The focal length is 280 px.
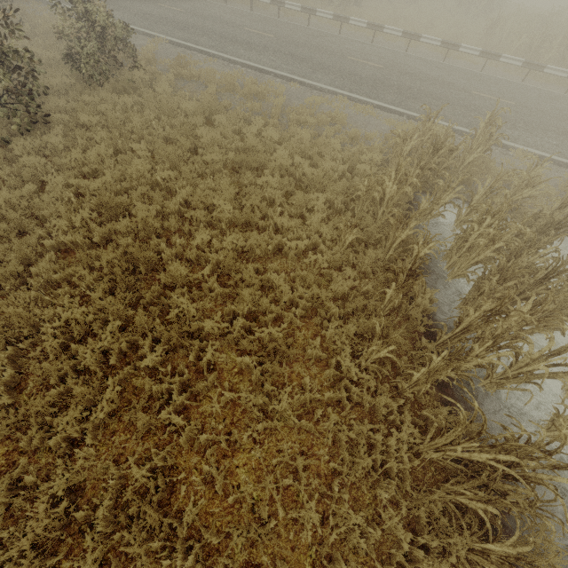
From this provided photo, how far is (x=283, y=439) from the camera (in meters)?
4.41

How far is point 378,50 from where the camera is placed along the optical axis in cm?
1488

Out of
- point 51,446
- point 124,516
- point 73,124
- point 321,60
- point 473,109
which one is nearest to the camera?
point 124,516

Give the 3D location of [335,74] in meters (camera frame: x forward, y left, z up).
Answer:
(12.36, -2.26, 9.13)

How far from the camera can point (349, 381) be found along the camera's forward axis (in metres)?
5.03

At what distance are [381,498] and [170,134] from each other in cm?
996

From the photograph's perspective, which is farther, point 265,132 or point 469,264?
point 265,132

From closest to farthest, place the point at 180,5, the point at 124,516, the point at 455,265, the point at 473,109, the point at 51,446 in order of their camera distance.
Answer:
1. the point at 124,516
2. the point at 51,446
3. the point at 455,265
4. the point at 473,109
5. the point at 180,5

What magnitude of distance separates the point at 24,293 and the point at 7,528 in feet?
12.3

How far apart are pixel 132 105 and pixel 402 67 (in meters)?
12.1

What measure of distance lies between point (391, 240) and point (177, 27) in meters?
16.3

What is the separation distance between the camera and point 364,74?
1255 cm

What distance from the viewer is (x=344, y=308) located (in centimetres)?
591

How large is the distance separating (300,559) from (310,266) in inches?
192

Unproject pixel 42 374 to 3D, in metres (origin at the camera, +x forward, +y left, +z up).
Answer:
(4.66, 3.97, -1.48)

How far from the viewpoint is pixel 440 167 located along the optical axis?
801cm

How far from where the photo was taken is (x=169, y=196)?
276 inches

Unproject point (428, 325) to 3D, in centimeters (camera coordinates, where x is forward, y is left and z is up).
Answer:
(587, -298, -85)

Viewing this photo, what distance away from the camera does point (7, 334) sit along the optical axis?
179 inches

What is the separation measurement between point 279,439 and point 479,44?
2326 centimetres

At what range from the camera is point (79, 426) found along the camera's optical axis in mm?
4059

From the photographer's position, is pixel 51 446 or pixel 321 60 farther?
pixel 321 60
